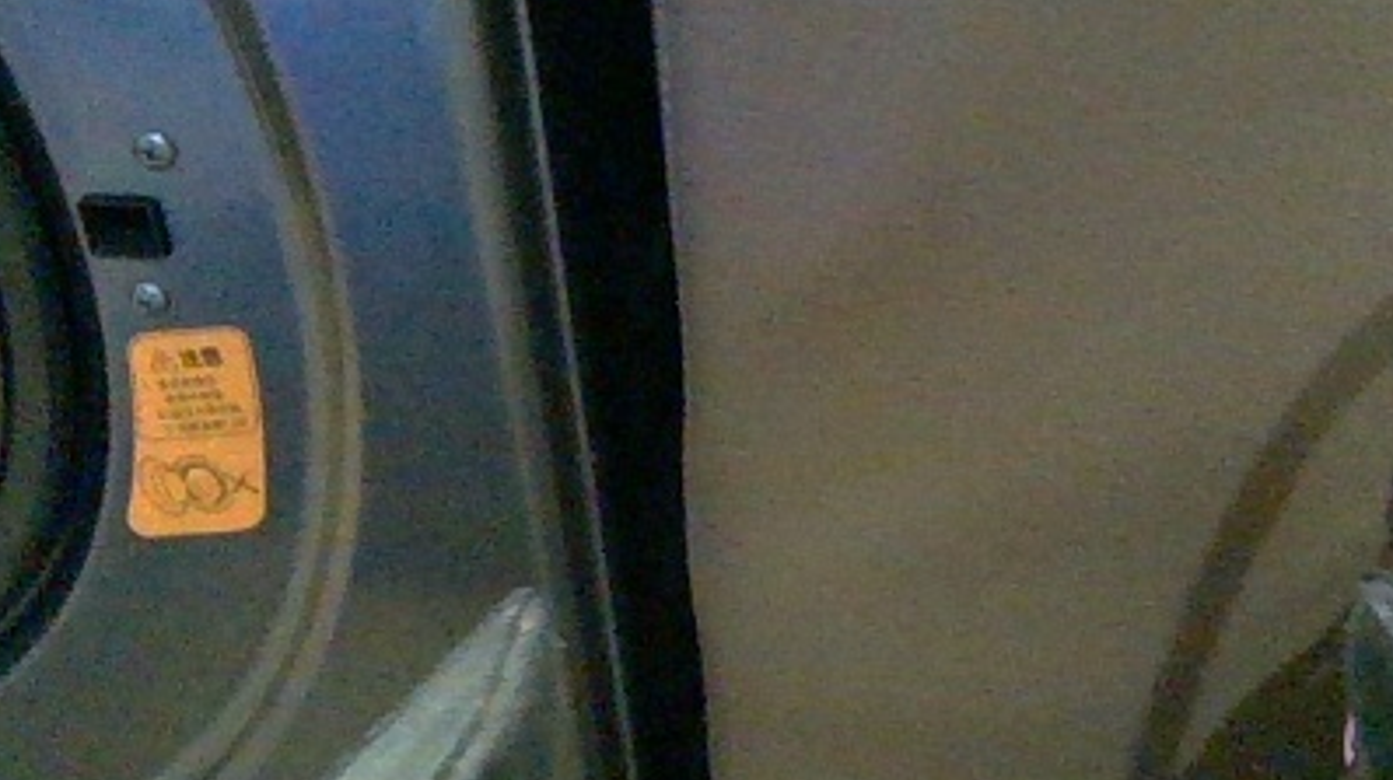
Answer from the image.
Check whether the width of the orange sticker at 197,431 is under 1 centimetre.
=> no
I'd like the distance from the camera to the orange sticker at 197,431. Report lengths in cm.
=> 32.2 centimetres
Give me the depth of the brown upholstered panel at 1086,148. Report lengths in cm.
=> 28.5 centimetres
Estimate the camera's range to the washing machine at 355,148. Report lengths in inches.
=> 11.2 inches
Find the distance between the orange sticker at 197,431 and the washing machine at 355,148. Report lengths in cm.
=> 8.7 centimetres
